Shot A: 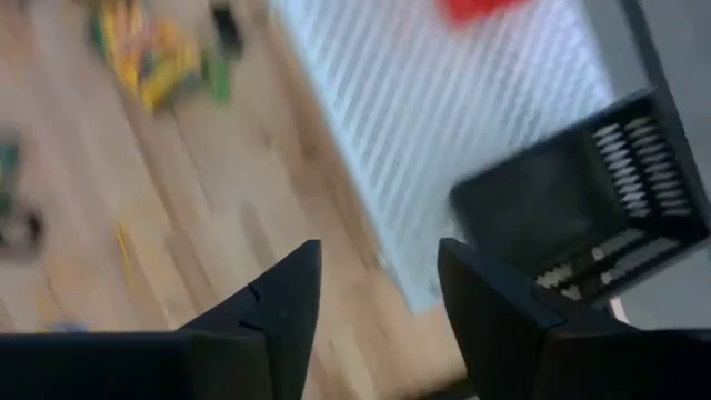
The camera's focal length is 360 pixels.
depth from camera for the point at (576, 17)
277 mm

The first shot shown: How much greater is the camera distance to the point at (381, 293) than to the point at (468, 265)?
318 mm

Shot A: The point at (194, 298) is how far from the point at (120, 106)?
212 mm

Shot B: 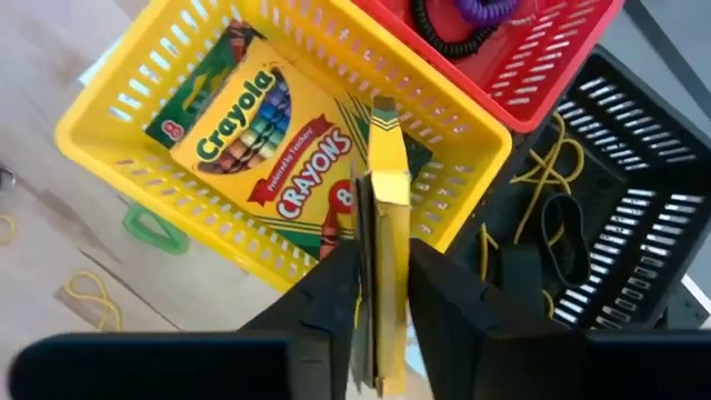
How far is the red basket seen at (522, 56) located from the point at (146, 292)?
348 mm

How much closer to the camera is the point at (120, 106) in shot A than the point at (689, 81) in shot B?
1009 mm

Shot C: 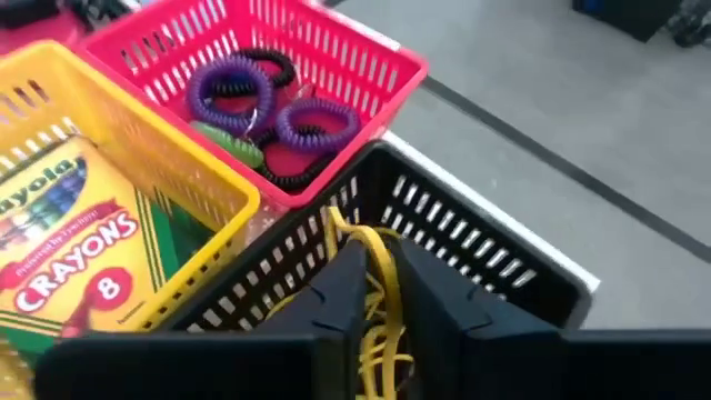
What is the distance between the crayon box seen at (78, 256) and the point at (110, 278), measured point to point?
18 mm

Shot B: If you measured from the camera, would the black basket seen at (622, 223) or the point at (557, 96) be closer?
the point at (557, 96)

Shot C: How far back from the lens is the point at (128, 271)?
150 mm

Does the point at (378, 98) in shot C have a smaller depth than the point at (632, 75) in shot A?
yes

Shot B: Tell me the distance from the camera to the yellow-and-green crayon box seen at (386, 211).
88 mm

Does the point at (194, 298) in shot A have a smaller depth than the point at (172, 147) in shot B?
no

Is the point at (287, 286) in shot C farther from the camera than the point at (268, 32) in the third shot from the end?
no

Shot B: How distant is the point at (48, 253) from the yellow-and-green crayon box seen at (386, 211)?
350 mm

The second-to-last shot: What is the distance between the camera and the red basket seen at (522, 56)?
208 mm

